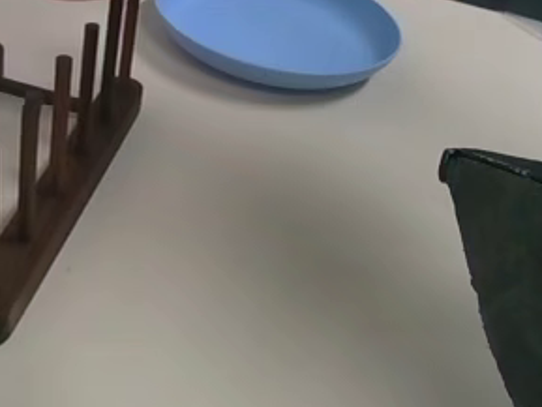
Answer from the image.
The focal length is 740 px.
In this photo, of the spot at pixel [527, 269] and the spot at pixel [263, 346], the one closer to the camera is the spot at pixel [527, 269].
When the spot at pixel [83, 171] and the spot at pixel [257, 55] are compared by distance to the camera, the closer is the spot at pixel [83, 171].
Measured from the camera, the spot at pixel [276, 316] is 13.6 in away.
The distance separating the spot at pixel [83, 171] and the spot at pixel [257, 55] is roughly 8.1 in.
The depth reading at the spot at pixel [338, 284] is 14.6 in.
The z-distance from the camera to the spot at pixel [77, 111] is 15.2 in.
